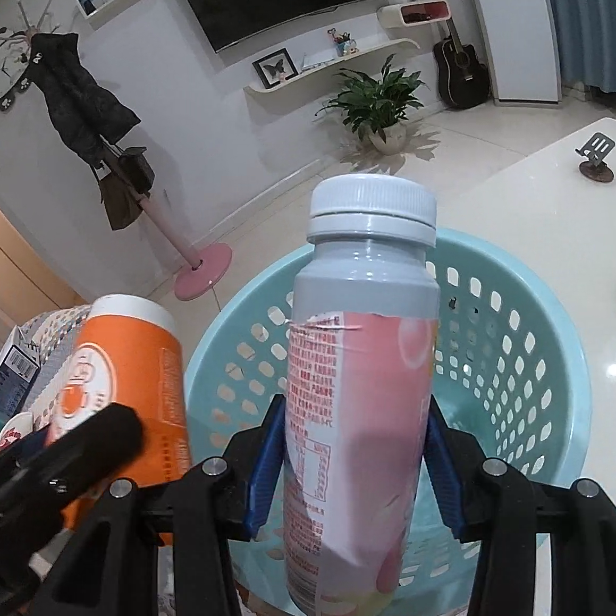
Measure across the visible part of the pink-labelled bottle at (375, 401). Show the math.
Physical size ≈ 4.3 cm
Opposite edges: (286, 391), (429, 408)
Size in pixels = √((429 − 286)² + (408 − 391)²) = 144 px
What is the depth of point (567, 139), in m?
0.658
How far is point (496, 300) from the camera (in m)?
0.218
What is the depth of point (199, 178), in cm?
143.5
